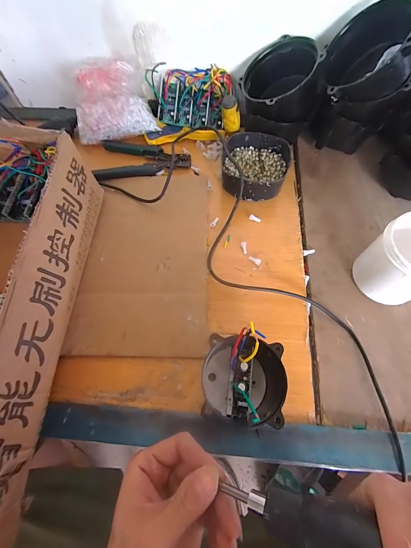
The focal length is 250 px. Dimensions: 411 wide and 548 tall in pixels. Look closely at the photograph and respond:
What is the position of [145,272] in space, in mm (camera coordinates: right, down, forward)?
(-96, -2, 406)

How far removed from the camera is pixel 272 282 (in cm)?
39.8

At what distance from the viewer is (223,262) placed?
0.41 m

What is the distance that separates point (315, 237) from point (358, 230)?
7.4 centimetres

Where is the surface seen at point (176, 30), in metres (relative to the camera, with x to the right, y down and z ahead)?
(-0.054, -0.451, 0.468)

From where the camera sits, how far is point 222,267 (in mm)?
407

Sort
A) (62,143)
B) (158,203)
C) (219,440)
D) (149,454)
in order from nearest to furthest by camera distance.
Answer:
1. (149,454)
2. (219,440)
3. (62,143)
4. (158,203)

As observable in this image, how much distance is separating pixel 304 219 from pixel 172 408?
37.3 centimetres

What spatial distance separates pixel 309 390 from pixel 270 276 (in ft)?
0.55

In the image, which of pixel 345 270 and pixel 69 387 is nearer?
pixel 69 387

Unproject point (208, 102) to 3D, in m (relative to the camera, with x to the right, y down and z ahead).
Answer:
(0.006, -0.351, 0.516)

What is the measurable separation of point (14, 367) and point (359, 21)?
2.177 feet

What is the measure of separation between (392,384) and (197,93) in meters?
0.60

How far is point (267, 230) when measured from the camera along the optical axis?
1.452ft

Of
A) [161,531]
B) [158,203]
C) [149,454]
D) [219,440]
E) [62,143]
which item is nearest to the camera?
[161,531]

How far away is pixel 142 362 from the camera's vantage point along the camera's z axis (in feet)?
1.17

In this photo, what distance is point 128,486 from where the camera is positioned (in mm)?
199

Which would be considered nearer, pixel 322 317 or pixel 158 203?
pixel 322 317

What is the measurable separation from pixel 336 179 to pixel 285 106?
16.6 centimetres

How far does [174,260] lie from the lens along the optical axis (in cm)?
41.4

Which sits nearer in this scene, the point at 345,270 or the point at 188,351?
the point at 188,351

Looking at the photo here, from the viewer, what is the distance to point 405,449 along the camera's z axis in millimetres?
299

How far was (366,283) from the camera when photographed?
371 mm
